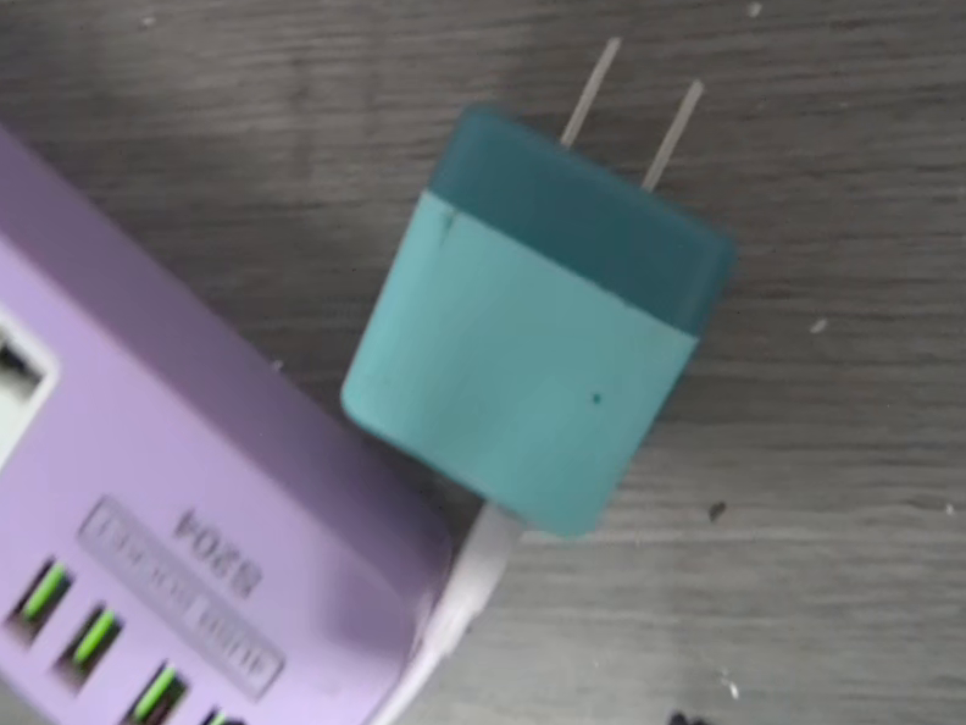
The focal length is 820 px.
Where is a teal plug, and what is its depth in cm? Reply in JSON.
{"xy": [554, 278], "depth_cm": 10.4}
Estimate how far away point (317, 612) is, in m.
0.111
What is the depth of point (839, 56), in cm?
12.4
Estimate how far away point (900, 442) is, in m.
0.128
